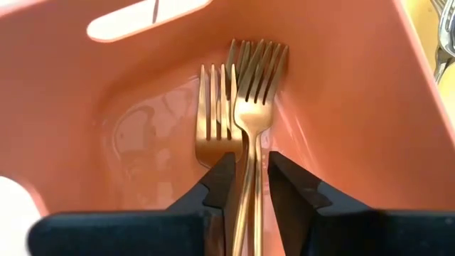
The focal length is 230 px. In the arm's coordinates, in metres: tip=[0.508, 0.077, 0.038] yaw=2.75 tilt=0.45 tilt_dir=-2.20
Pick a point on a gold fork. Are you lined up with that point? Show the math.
Gold fork: at (250, 107)
Spot straight below the gripper: (240, 165)
Gap right in the picture: about 0.005 m
Gap up in the picture: about 0.032 m
Picture right, in the arm's axes = (cos(yaw), sin(yaw)) = (cos(2.75), sin(2.75)) = (-0.924, 0.382)
Picture up, in the arm's axes = (-sin(yaw), cos(yaw)) = (-0.382, -0.924)
Move = gap right * picture right + gap up * picture up = 0.005 * (-0.924, 0.382) + 0.032 * (-0.382, -0.924) = (-0.017, -0.028) m
New position = tip + move = (0.508, 0.077) + (-0.017, -0.028) = (0.491, 0.049) m
Distance to move = sqrt((-0.017)^2 + (-0.028)^2) = 0.033 m
Lined up (within 0.02 m)? 0.033 >= 0.02, so no
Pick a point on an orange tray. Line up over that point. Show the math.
Orange tray: at (85, 128)
Spot straight below the gripper: (240, 165)
Gap right in the picture: about -0.080 m
Gap up in the picture: about 0.019 m
Picture right, in the arm's axes = (cos(yaw), sin(yaw)) = (cos(2.75), sin(2.75)) = (-0.924, 0.382)
Picture up, in the arm's axes = (-sin(yaw), cos(yaw)) = (-0.382, -0.924)
Move = gap right * picture right + gap up * picture up = -0.080 * (-0.924, 0.382) + 0.019 * (-0.382, -0.924) = (0.067, -0.048) m
New position = tip + move = (0.508, 0.077) + (0.067, -0.048) = (0.575, 0.029) m
Distance to move = sqrt(0.067^2 + (-0.048)^2) = 0.082 m
Lined up to begin with (within 0.02 m)? 0.082 >= 0.02, so no
